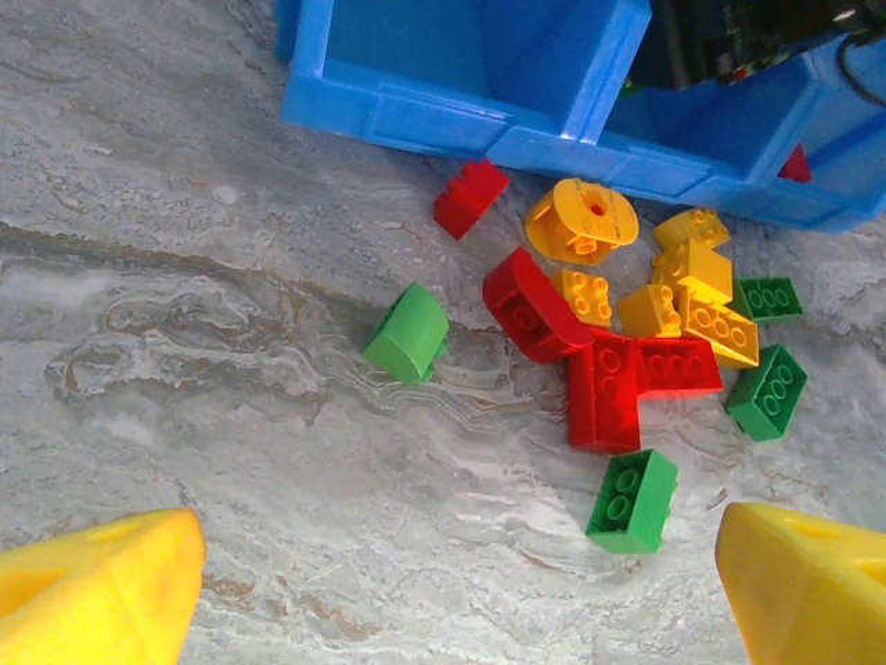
### Would you say my fingertips are to the left of the small green brick @ (x=762, y=298)? Write 1 for yes and 0 for no.
1

### Which direction, right or left, gets the green lego @ (x=631, y=509) over to the red plastic brick @ (x=472, y=193)?
Left.

### Vertical direction only, in the image: which way is the red plastic brick @ (x=472, y=193) from the green lego @ (x=631, y=509), up or down?
Up.

